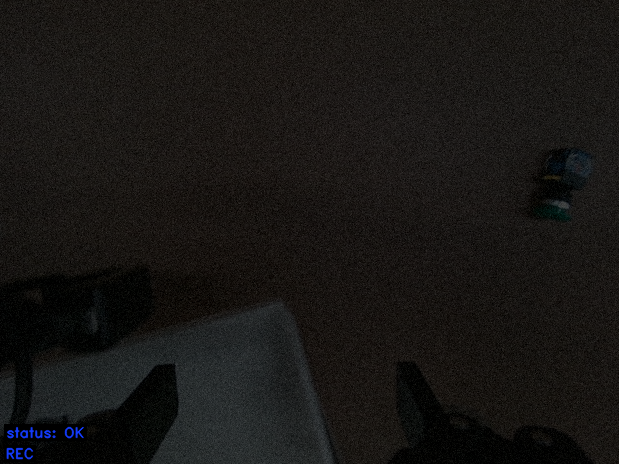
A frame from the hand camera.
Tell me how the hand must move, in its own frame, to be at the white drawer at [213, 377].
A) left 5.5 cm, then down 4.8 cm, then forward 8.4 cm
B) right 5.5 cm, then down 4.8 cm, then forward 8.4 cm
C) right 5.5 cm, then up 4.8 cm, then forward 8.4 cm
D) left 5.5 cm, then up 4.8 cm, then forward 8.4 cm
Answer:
A) left 5.5 cm, then down 4.8 cm, then forward 8.4 cm
